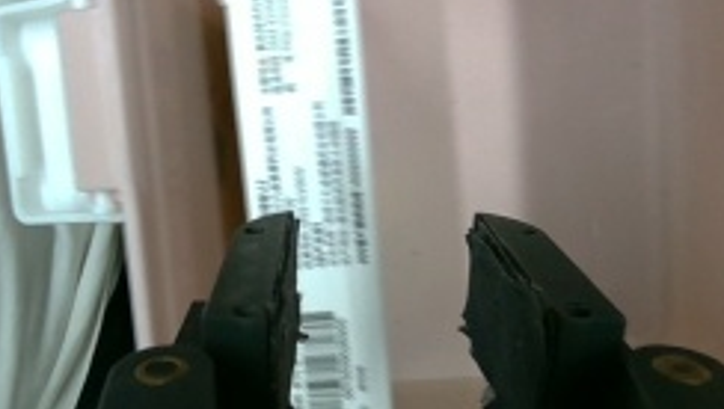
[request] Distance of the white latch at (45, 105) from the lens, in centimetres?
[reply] Its depth is about 13.4 centimetres.
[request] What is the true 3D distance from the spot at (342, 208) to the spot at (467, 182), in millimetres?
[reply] Around 103 millimetres, point to point.
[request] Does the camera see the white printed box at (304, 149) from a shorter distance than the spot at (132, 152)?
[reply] no
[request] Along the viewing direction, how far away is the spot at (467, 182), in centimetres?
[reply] I'd say 23.8 centimetres.
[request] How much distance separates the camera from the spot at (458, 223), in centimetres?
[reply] Estimated at 23.9 centimetres.
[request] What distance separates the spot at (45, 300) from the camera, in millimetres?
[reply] 280 millimetres.
